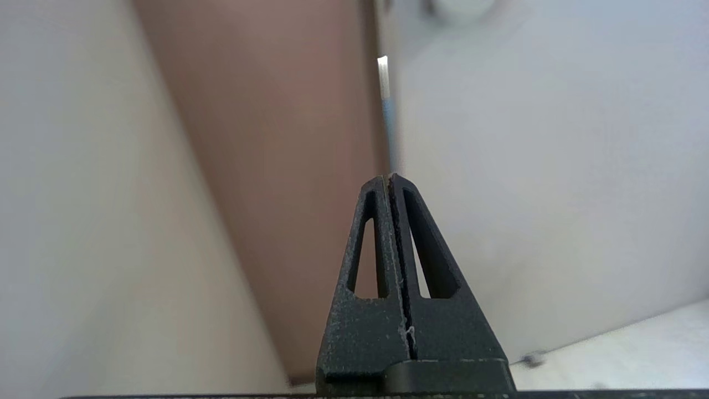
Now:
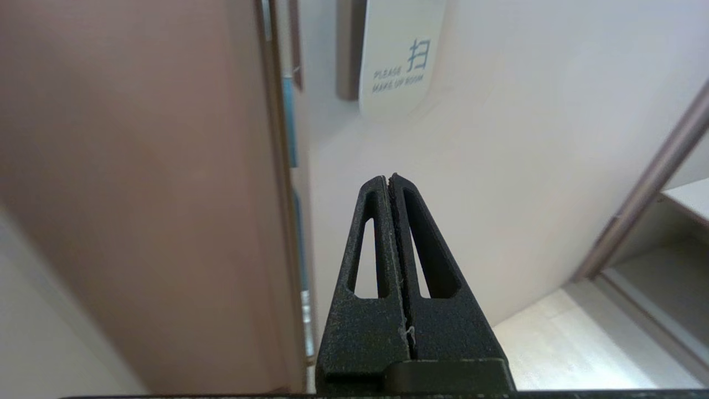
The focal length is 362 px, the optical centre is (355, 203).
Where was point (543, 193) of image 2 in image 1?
[668, 151]
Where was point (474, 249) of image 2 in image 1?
[580, 213]
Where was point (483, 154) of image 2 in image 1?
[582, 91]
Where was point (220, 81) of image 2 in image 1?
[326, 28]
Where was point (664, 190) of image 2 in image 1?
out of view
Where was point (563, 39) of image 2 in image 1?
out of view
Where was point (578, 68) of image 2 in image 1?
out of view
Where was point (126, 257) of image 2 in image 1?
[245, 190]
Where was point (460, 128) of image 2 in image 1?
[552, 57]
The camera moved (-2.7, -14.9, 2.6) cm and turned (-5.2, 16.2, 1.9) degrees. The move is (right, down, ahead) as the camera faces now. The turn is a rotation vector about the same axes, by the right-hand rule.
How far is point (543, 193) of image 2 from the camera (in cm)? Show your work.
Match in image 1: (668, 151)
Lens distortion: small
Without the rotation = (668, 151) rotated by (5.2, -16.2, -1.9) degrees = (522, 121)
Disparity in y = 121 - 193 = -72 px
Pixels from centre = 121 - 203 = -82 px
Depth = (focal length × move down - pixels from centre × move ahead) / disparity = (362 × (-14.9) - (-82) × 2.6) / (-72) = (-5393.8 - (-213.2)) / (-72) = -5180.6 / (-72) = 72.0 cm
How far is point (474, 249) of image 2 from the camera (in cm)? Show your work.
Match in image 1: (580, 213)
Lens distortion: small
Without the rotation = (580, 213) rotated by (5.2, -16.2, -1.9) degrees = (456, 176)
Disparity in y = 176 - 249 = -73 px
Pixels from centre = 176 - 203 = -27 px
Depth = (focal length × move down - pixels from centre × move ahead) / disparity = (362 × (-14.9) - (-27) × 2.6) / (-73) = (-5393.8 - (-70.2)) / (-73) = -5323.6 / (-73) = 72.9 cm
